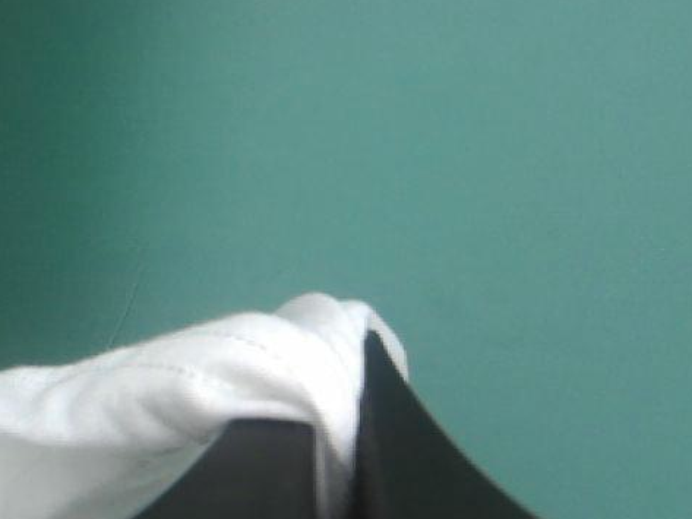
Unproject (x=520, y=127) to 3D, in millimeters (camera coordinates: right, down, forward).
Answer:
(71, -54, 294)

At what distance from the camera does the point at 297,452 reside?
83 mm

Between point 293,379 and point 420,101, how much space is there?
0.701 feet

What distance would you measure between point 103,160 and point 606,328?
0.658ft

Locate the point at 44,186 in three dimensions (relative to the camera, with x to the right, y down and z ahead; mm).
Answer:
(-115, -28, 273)

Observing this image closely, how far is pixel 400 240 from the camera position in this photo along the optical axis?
278mm

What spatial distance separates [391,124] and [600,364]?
119 millimetres

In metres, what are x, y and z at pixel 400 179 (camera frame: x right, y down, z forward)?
(0.021, -0.032, 0.284)

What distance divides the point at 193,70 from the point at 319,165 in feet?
0.22

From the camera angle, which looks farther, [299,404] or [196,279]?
[196,279]

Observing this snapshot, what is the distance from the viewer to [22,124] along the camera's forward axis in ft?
0.91

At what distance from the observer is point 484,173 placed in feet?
0.94

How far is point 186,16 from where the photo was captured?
0.30 meters

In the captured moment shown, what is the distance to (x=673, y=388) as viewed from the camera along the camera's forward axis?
271 mm

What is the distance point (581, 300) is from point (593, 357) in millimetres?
21

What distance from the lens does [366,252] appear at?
27.6 centimetres

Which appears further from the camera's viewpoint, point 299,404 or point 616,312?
point 616,312

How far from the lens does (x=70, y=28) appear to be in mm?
291

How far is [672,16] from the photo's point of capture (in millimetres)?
313

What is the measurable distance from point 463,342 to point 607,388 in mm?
53
